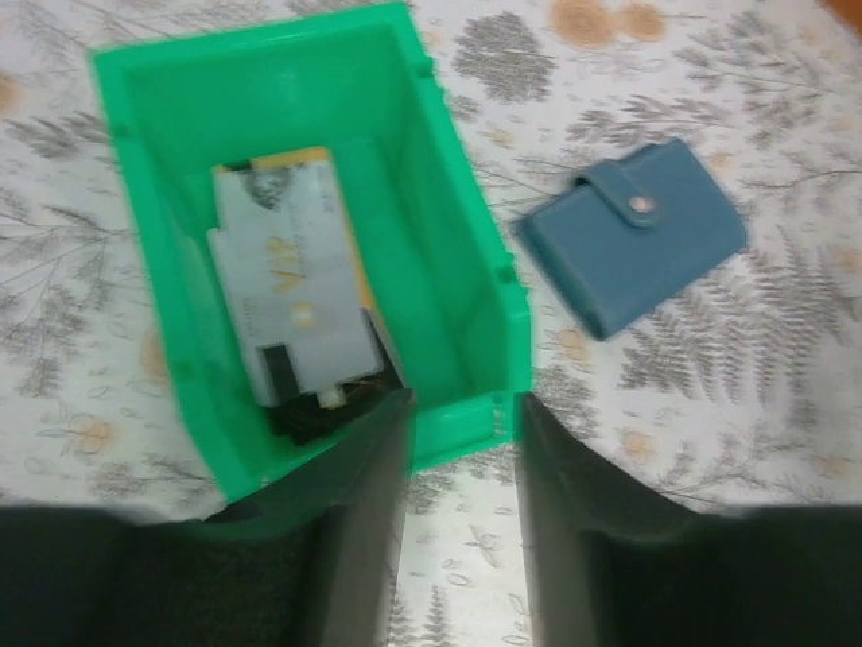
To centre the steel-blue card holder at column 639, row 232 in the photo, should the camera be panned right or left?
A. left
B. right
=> B
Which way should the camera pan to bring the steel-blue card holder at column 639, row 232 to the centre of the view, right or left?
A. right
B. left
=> A
